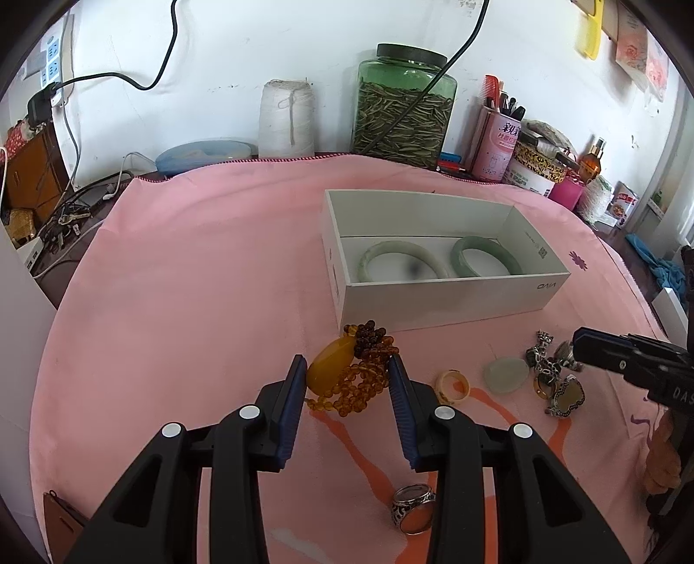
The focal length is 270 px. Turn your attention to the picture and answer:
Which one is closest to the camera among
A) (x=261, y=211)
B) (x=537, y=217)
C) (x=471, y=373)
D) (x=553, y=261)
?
(x=471, y=373)

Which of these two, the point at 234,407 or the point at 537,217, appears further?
the point at 537,217

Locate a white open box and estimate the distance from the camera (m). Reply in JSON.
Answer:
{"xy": [443, 300], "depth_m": 0.148}

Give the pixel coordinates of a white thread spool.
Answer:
[286, 117]

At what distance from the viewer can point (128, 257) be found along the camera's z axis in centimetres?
18.0

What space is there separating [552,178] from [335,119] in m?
0.34

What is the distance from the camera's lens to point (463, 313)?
6.54 inches

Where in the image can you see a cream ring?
(452, 386)

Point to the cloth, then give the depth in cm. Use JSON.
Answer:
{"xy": [347, 438], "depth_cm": 12.3}

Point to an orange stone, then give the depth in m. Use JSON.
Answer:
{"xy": [412, 512], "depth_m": 0.093}

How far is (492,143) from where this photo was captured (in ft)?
0.98

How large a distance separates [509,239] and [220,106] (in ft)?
1.31

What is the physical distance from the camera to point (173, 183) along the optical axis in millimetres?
226

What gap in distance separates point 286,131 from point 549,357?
1.135 ft

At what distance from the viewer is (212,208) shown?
0.23 metres

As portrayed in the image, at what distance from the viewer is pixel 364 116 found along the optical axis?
0.27m

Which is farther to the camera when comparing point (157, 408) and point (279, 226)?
point (279, 226)

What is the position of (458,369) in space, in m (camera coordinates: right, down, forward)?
(0.069, 0.047, 0.153)

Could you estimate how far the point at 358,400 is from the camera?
11.7cm

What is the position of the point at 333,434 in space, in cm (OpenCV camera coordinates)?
(-0.8, 7.1, 12.4)

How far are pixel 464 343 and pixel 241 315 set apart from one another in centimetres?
14.9

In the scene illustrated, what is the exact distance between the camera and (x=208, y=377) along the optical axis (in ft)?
0.44

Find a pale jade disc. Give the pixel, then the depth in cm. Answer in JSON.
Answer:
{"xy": [505, 373], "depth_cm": 15.2}
